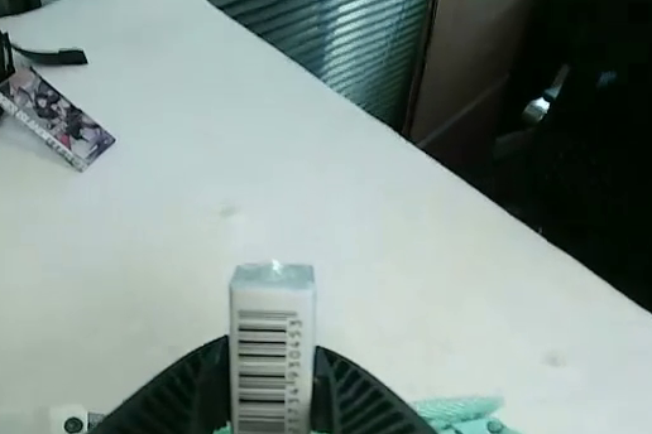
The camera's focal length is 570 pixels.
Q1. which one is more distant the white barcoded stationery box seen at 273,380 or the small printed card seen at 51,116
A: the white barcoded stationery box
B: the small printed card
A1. B: the small printed card

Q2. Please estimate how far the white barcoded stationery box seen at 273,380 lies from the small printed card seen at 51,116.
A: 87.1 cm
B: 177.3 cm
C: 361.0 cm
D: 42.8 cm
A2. D: 42.8 cm

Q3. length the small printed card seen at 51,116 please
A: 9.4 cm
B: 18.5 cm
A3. A: 9.4 cm

